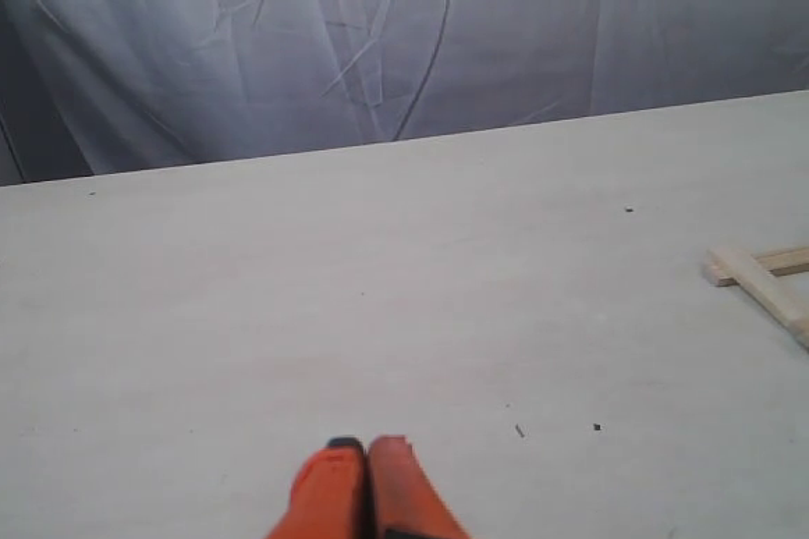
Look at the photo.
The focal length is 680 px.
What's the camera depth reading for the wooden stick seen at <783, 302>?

41.3 cm.

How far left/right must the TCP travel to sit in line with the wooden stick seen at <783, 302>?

I'd say 24.9 cm right.

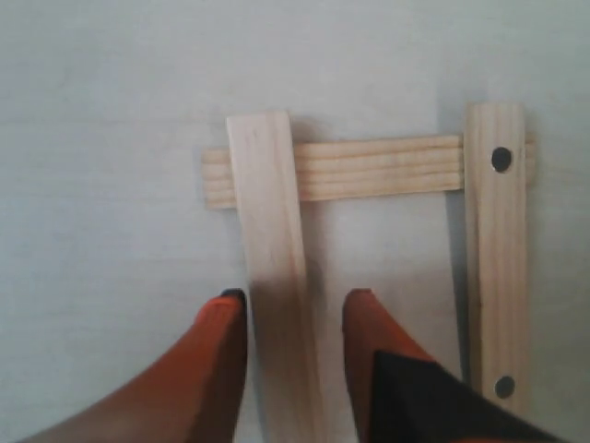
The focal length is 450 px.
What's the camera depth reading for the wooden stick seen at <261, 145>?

11.7 cm.

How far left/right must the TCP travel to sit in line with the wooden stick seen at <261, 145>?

I'd say 1.0 cm left.

